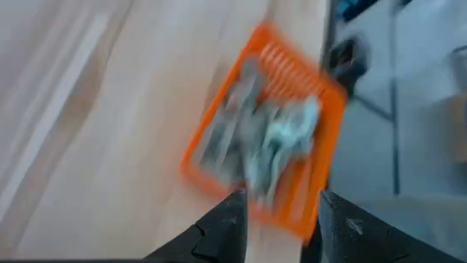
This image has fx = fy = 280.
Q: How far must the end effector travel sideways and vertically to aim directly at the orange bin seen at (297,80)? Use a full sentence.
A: Before approaching the orange bin, the arm must first move 2.4 cm to the right and 3.2 cm up.
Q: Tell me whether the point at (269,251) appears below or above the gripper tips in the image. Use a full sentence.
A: In the image, the point at (269,251) is below the gripper tips.
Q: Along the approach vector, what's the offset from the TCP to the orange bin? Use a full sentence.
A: The forward offset of the orange bin from the gripper's fingertips along the gripper's axis is 18.8 cm.
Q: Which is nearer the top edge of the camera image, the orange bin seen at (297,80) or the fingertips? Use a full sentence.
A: The orange bin seen at (297,80) is closer to the top edge than the fingertips.
